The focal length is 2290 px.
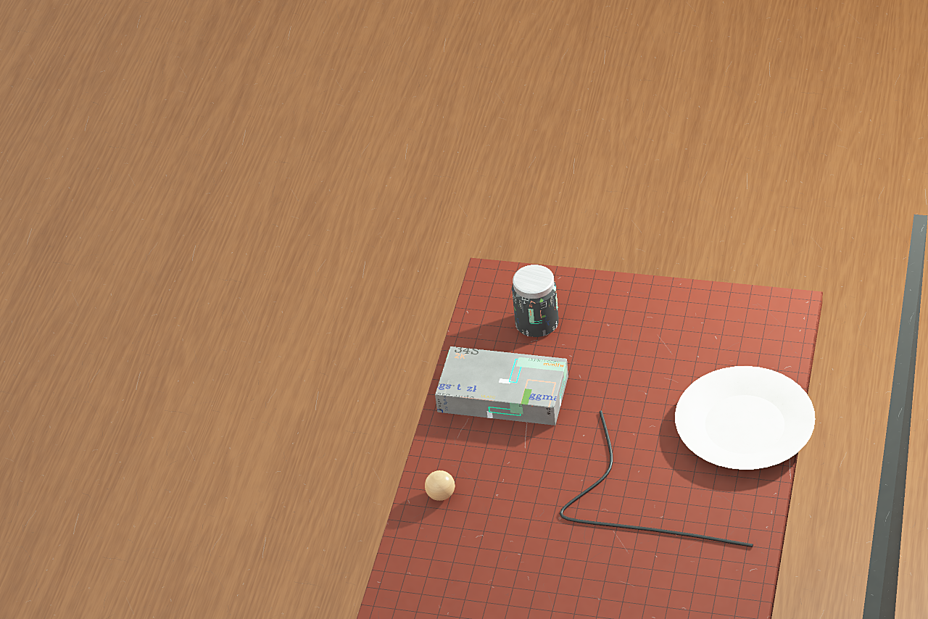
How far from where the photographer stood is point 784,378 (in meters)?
3.346

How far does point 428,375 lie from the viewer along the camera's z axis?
4.617 m

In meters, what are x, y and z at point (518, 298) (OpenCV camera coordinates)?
(0.081, -0.017, 3.424)

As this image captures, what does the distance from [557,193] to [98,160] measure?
3.451ft

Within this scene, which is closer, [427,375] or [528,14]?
[427,375]

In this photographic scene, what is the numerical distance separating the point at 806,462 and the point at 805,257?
22.14 inches

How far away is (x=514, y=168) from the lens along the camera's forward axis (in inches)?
198.34

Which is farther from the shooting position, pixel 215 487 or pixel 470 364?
pixel 215 487

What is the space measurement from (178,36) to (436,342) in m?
1.240

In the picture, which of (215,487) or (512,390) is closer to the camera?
(512,390)

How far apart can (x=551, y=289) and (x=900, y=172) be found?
172.9 cm

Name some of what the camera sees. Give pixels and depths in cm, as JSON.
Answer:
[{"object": "jar", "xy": [535, 301], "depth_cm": 341.5}]

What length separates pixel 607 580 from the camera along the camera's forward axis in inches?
123.48

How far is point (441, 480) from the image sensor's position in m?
3.234

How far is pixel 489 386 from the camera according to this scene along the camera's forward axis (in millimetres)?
3356

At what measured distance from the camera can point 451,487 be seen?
3.240 m

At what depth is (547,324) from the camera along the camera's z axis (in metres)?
3.453

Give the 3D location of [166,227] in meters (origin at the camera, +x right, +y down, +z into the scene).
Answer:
(-0.650, -0.180, 4.997)
